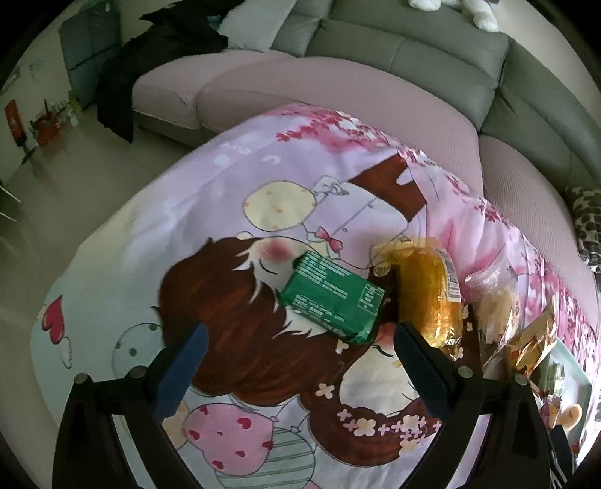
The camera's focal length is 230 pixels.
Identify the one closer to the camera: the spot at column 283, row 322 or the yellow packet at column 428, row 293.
The closer one is the yellow packet at column 428, row 293.
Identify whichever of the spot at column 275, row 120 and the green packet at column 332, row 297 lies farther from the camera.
The spot at column 275, row 120, by depth.
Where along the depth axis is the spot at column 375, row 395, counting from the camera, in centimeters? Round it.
That's 15 cm.
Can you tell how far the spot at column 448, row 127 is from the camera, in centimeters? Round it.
It's 42 cm away.
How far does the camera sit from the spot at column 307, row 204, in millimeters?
It's 213 mm away.
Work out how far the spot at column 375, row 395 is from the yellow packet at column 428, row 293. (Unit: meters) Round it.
Straight line: 0.09 m.
